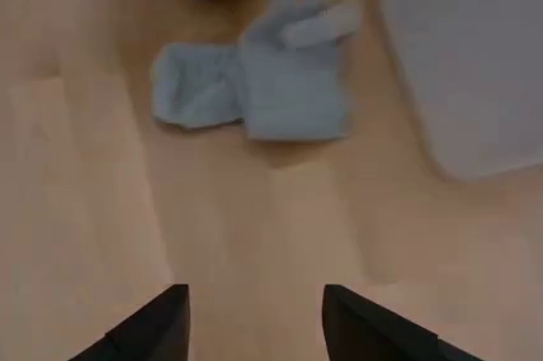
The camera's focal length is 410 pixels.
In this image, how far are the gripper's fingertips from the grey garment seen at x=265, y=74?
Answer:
The gap is 0.219 meters.
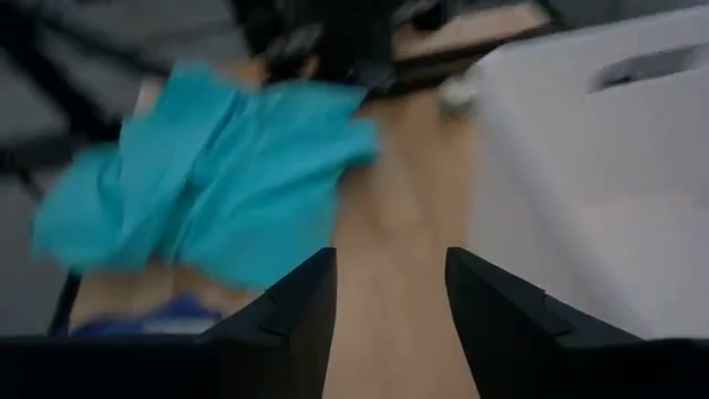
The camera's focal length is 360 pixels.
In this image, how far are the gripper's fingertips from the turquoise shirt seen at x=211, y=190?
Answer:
The gap is 0.322 meters.
